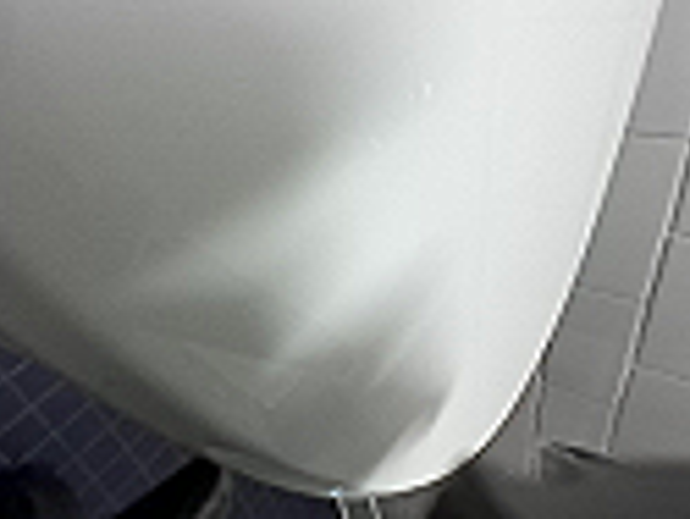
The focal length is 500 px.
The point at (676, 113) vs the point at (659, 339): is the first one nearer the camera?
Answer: yes
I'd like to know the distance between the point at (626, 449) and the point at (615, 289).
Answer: approximately 20.8 cm
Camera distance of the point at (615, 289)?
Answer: approximately 43.1 cm
